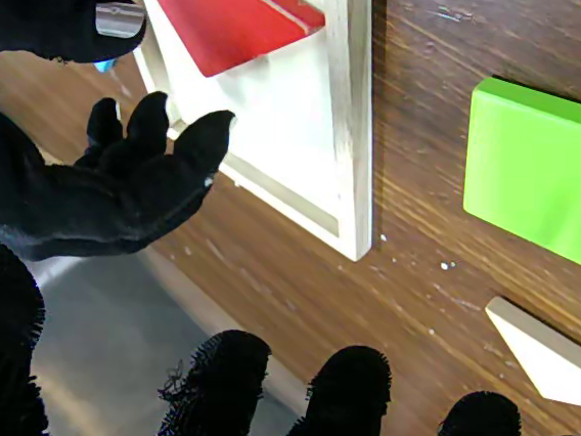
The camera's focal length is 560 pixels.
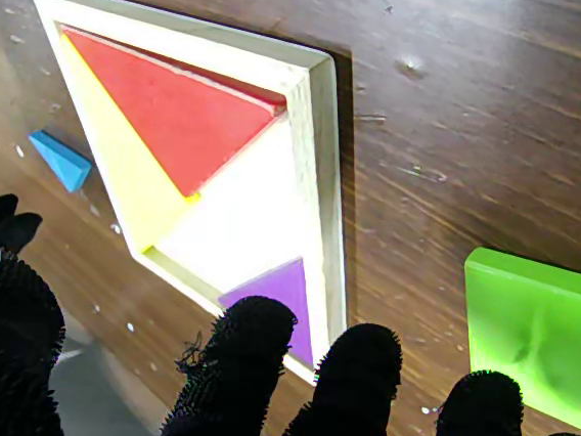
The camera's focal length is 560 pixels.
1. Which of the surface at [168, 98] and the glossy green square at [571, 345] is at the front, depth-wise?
glossy green square at [571, 345]
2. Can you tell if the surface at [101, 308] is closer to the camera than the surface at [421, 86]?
no
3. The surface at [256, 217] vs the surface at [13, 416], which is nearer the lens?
surface at [13, 416]
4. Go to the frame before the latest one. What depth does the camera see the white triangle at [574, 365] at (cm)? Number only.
20.9
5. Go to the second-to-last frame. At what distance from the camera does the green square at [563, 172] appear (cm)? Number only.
15.9
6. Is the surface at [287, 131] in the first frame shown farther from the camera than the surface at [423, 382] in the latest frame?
yes
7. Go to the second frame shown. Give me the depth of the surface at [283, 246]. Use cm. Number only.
22.8
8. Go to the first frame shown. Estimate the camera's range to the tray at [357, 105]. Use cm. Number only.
20.6
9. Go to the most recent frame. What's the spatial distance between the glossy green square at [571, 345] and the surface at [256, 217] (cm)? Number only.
12.5
